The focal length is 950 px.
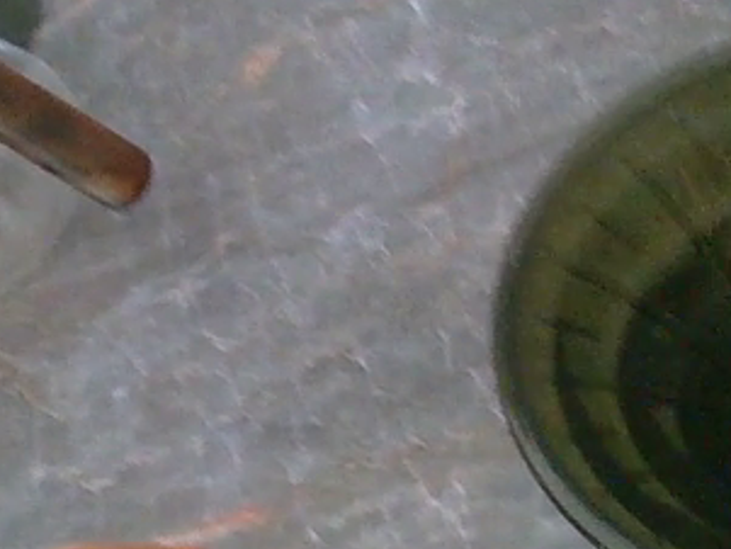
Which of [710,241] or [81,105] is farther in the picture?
[81,105]

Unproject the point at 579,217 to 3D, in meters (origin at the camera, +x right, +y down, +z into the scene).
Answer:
(0.040, -0.010, 0.185)

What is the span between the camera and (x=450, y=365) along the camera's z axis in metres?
0.268

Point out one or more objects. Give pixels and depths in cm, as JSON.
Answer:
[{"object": "brown-tipped handle", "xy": [57, 129], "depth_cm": 28.4}]

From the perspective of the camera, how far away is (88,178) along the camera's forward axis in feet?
0.959

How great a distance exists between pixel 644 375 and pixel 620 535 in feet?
0.190

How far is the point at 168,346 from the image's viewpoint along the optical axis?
0.311m

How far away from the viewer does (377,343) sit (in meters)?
0.280

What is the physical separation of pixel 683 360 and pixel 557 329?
46 millimetres

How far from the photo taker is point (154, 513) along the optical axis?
28.4 centimetres

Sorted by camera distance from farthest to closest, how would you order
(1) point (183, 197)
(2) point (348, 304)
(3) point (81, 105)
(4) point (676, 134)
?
(3) point (81, 105) > (1) point (183, 197) > (2) point (348, 304) > (4) point (676, 134)

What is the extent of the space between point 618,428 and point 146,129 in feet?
0.771

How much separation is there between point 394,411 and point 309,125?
0.366 feet

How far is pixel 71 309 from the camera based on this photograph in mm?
336

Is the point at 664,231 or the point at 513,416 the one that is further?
the point at 664,231

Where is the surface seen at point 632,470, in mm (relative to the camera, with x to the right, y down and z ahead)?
(50, 37, 180)

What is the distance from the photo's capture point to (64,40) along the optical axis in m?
0.408

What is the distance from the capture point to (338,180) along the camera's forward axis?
0.313m
